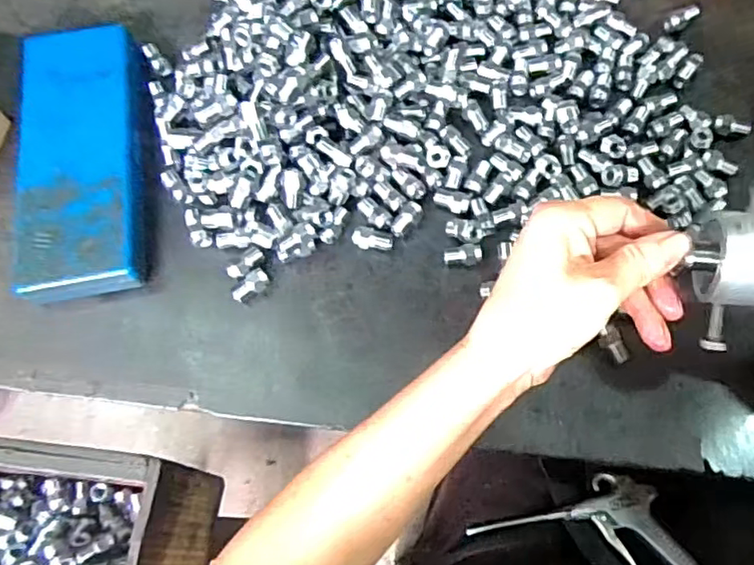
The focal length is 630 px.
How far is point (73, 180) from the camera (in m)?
0.499
